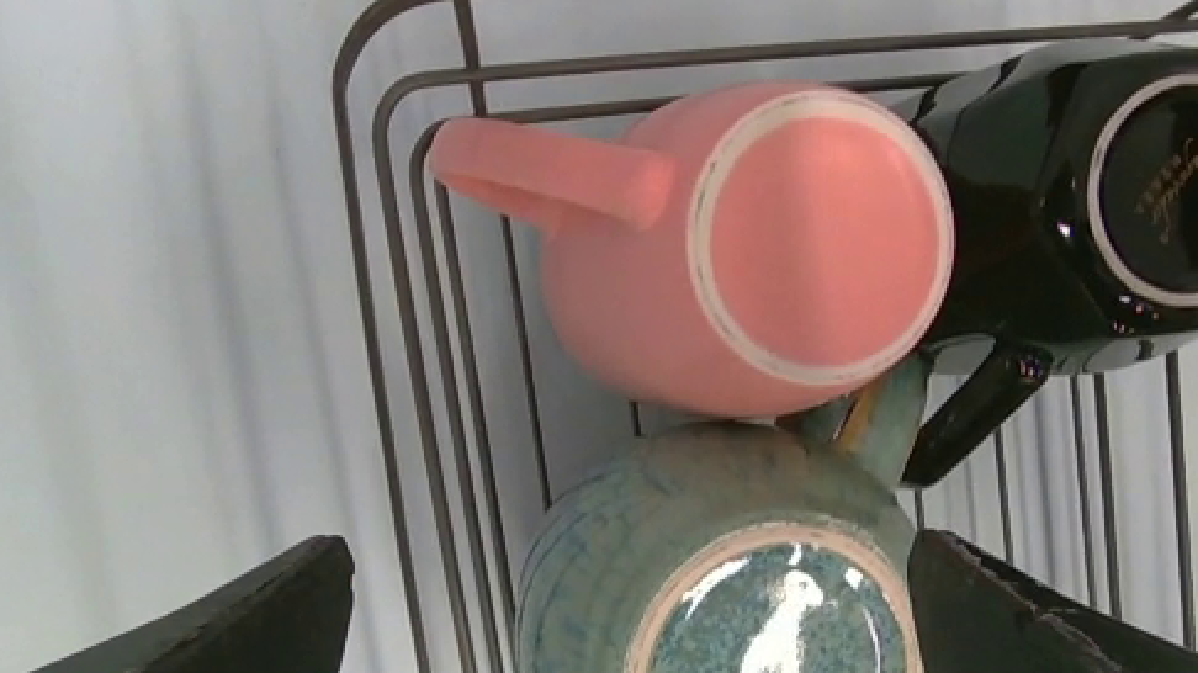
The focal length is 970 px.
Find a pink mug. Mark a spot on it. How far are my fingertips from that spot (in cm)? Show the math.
Where the fingertips would meet: pixel (627, 556), depth ≈ 14.9 cm
Pink mug: pixel (748, 255), depth ≈ 18.6 cm
Forward = object depth − fingertip depth = 18.6 − 14.9 = 3.7 cm
Right of the fingertips ≈ 2.3 cm
Down from the fingertips ≈ -5.4 cm
Total distance = √(forward² + right² + down²) = √(3.7² + 2.3² + (-5.4)²) = 6.9 cm
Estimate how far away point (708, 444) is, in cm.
22.8
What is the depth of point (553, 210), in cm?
23.9
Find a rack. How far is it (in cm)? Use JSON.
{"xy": [442, 395], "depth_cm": 29.6}
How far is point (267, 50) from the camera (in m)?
0.276
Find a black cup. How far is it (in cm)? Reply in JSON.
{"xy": [1120, 173], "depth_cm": 19.4}
